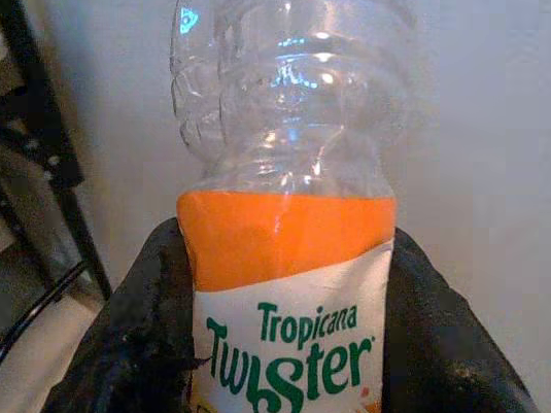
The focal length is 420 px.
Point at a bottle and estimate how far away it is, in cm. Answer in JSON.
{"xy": [270, 287], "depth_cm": 6.3}
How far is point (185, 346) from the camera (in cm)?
6.9
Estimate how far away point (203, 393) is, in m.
0.07
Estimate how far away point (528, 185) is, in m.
0.27
